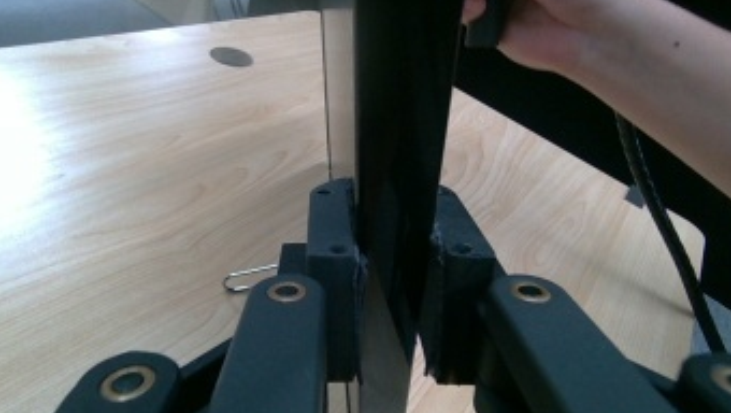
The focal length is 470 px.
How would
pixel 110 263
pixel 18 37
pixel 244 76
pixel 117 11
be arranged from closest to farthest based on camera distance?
pixel 110 263 → pixel 244 76 → pixel 18 37 → pixel 117 11

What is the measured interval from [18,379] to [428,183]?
0.230 m

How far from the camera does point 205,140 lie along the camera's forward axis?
15.30 inches

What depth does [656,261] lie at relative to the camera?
47.0 cm

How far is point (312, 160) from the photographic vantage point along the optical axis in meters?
0.417

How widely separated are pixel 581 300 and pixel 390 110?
1.212 ft

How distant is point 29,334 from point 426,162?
24.2cm

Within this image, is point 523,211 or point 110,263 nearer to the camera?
point 110,263

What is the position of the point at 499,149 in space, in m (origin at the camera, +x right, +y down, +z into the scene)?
(0.154, -0.066, 0.551)

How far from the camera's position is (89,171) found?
1.045ft

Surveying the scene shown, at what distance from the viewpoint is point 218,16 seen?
198.7 centimetres

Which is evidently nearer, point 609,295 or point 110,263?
point 110,263

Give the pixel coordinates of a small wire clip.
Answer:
(248, 276)

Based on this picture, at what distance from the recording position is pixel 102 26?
176.7 centimetres

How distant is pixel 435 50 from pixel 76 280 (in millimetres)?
262

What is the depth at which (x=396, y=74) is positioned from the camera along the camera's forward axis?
68mm

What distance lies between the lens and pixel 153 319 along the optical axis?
250mm

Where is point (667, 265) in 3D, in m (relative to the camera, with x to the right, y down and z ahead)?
(0.291, 0.057, 0.470)
